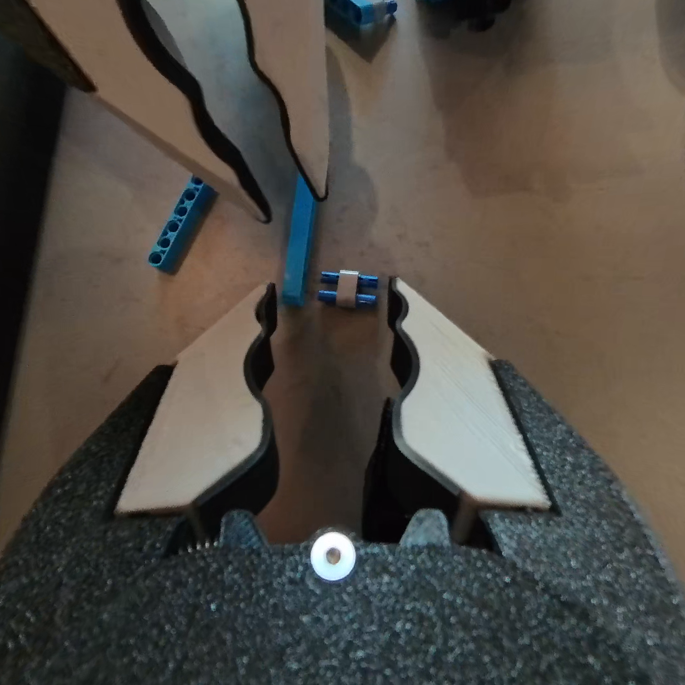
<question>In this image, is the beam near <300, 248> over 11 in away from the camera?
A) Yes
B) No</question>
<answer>B</answer>
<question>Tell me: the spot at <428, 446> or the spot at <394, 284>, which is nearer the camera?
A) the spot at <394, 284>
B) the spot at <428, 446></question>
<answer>B</answer>
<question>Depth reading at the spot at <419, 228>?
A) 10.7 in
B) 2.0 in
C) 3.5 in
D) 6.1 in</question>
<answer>D</answer>
